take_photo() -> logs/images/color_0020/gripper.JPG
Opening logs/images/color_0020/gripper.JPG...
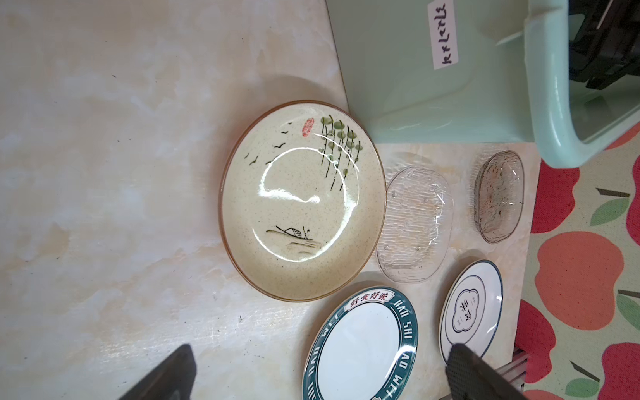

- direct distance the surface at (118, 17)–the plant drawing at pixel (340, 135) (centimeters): 19.5
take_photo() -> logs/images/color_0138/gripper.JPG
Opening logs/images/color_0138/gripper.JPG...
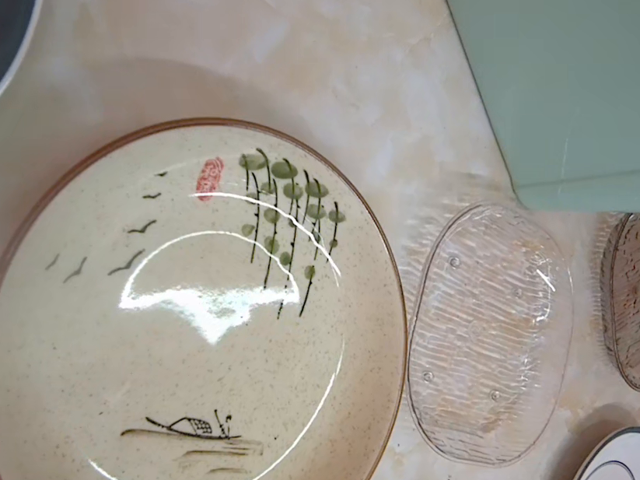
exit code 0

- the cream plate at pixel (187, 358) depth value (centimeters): 22.5
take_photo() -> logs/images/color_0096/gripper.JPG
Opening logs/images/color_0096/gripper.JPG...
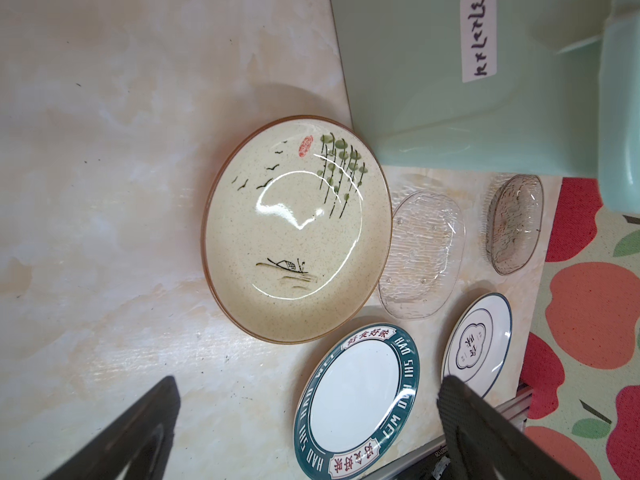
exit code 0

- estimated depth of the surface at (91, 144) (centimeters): 16.6
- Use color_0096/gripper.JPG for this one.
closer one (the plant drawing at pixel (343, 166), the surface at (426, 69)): surface at (426, 69)
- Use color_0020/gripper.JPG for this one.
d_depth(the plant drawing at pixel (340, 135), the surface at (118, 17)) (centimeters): 8.2
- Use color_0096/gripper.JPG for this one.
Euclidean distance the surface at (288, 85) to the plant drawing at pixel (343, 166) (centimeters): 8.1
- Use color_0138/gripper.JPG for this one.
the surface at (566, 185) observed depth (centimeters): 31.2
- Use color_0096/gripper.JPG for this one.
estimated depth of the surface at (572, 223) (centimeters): 55.7
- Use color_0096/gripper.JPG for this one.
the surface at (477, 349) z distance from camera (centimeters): 45.4
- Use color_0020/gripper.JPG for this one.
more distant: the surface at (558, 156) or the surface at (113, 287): surface at (113, 287)
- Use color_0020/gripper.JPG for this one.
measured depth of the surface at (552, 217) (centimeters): 56.8
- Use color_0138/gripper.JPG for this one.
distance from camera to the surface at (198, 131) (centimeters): 20.4
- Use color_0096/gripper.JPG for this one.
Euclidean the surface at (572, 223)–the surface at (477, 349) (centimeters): 33.4
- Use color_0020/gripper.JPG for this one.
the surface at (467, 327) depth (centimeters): 45.1
